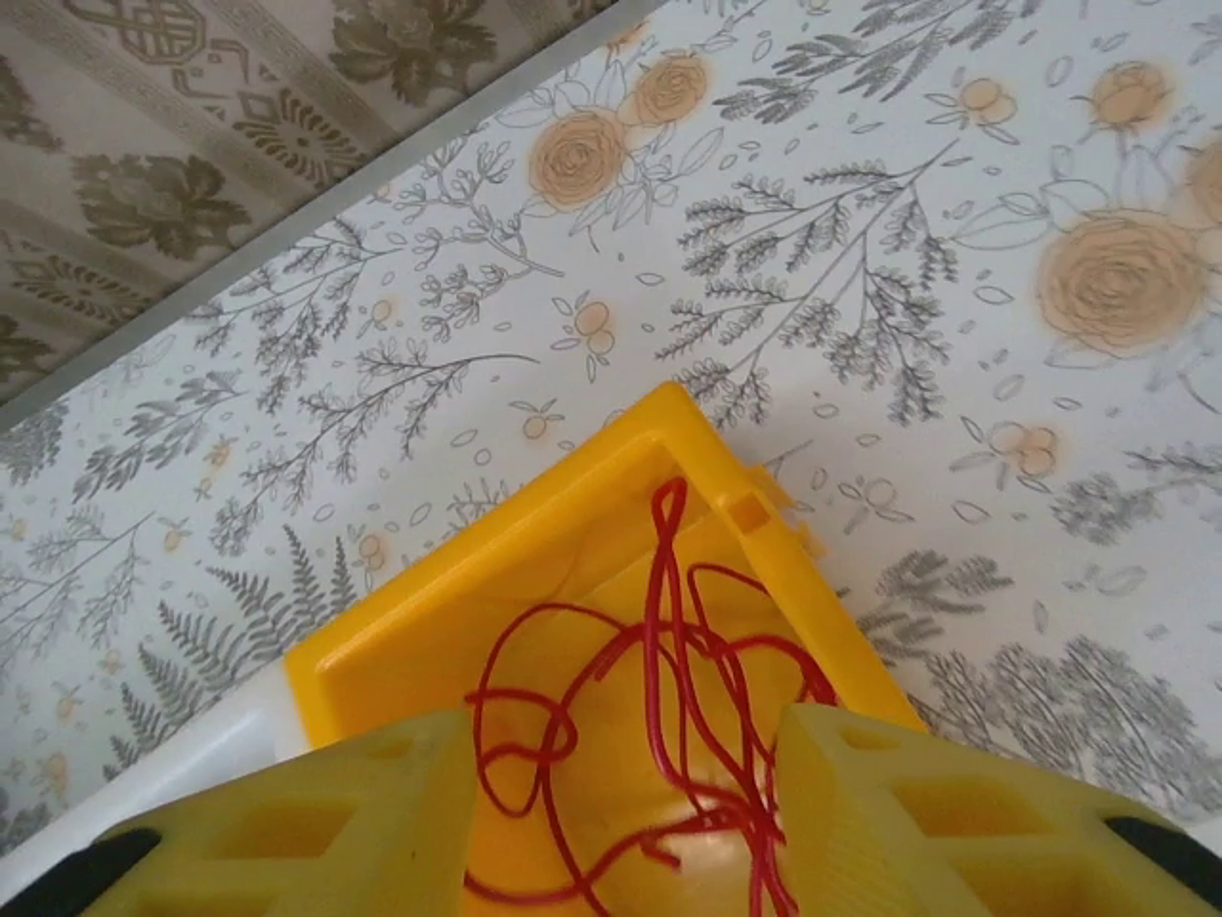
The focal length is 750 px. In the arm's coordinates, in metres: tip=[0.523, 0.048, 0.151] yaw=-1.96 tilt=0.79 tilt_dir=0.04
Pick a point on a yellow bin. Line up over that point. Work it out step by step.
Yellow bin: at (480, 575)
Where the gripper would land: (799, 693)
Error right in the picture ≈ -0.059 m
Error up in the picture ≈ 0.030 m
Picture right, in the arm's axes = (cos(yaw), sin(yaw)) = (cos(-1.96), sin(-1.96)) = (-0.379, -0.925)
Picture up, in the arm's axes = (-sin(yaw), cos(yaw)) = (0.925, -0.379)
Move = error right * picture right + error up * picture up = -0.059 * (-0.379, -0.925) + 0.030 * (0.925, -0.379) = (0.050, 0.043) m
New position = tip + move = (0.523, 0.048) + (0.050, 0.043) = (0.573, 0.091) m
Length of the move = sqrt(0.050^2 + 0.043^2) = 0.066 m
Lined up already (within 0.02 m)? 0.066 >= 0.02, so no
